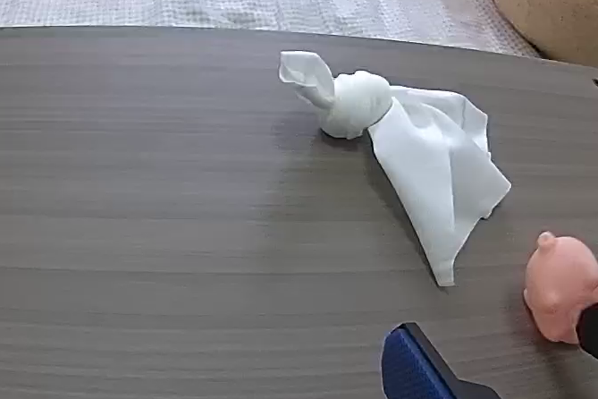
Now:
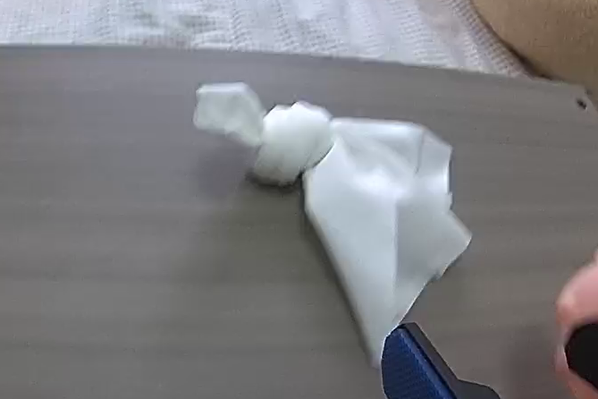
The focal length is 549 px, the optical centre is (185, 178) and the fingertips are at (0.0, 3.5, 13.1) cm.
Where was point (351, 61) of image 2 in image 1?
[399, 42]
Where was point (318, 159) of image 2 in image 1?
[380, 116]
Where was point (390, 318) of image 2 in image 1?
[452, 246]
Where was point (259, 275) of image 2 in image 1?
[335, 214]
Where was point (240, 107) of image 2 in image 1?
[317, 68]
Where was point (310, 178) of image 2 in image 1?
[375, 131]
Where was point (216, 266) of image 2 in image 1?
[299, 206]
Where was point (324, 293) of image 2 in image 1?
[393, 228]
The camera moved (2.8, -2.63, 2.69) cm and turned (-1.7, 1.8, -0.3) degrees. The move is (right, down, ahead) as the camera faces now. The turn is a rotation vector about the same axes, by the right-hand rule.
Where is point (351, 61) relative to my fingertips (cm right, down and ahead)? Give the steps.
In image 1: (399, 42)
Lens distortion: too large to triangulate
Estimated depth ≈ 26.9 cm
Right of the camera ≈ 8.6 cm
Down from the camera ≈ -6.1 cm
From the fingertips = (right, down, depth) - fingertips = (8.6, -6.1, 26.9) - (0.0, 3.5, 13.1) = (8.6, -9.6, 13.8) cm
Would the fingertips close on that exact spot? no
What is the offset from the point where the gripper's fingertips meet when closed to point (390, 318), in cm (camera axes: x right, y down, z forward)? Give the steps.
In image 1: (452, 246)
Lens distortion: large, but it has little effect on this depth
Corrected for the turn = (452, 246) rotated by (1.7, -1.8, 0.3) degrees = (430, 230)
Disparity in y = 230 - 318 = -88 px
Pixels from centre = 230 - 178 = 52 px
Depth = (focal length × move down - pixels from centre × move ahead) / disparity = (549 × (-2.63) - 52 × 2.69) / (-88) = (-1443.87 - 139.88) / (-88) = -1583.75 / (-88) = 18.0 cm
Right of the camera ≈ 7.2 cm
Down from the camera ≈ 4.9 cm
From the fingertips = (right, down, depth) - fingertips = (7.2, 4.9, 18.0) - (0.0, 3.5, 13.1) = (7.2, 1.4, 4.9) cm
Would the fingertips close on that exact spot? no
